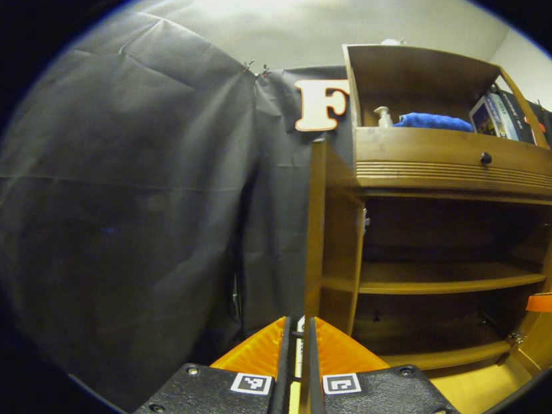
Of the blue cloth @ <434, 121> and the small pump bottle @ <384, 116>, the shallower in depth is the blue cloth.
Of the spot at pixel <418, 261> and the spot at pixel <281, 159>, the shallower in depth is the spot at pixel <418, 261>.
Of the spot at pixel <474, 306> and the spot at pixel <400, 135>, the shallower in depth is the spot at pixel <400, 135>.
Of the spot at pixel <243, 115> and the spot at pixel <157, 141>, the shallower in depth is the spot at pixel <157, 141>.
